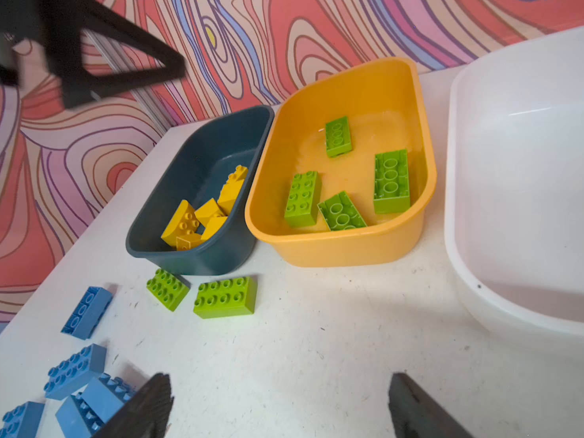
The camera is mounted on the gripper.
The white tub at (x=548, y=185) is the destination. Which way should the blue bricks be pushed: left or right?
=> Right.
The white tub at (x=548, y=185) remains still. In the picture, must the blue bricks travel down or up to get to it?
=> Up.
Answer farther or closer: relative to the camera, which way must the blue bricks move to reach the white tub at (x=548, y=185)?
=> Closer.
